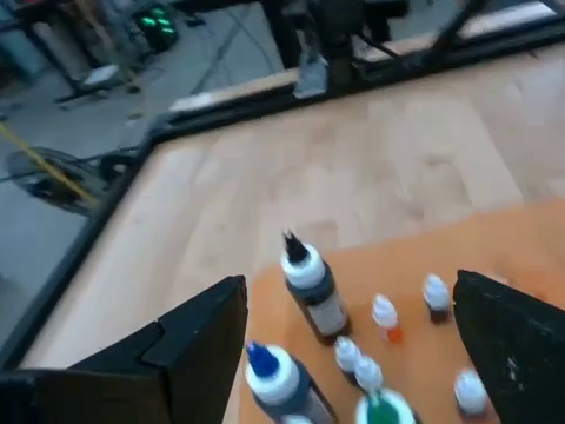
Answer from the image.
**Tell me if the blue-capped bottle at <273, 370> is farther away than the dark-tipped bottle at <311, 277>.**
no

**Compared with the spot at <478, 187>, is the spot at <140, 276> closer to the camera?**
no

**Tell me the distance from the viewpoint to the spot at <409, 150>. Give it in centimetres. Leave out the unit.**
47.0

**Give me the depth of the spot at <147, 75>. Give it in centimetres. Leave out the unit.**
420.6

**Please tell me the depth of the spot at <513, 120> as seen from the camera. Give it in centimetres. Leave out the unit.**
44.3

**How far from the camera would you say the spot at <85, 256> is, in centimetres? Leave out the unit.**
53.8

**How far is the spot at <500, 310> from me, looking through this camera, in centimetres? Leave out the unit.**
7.8

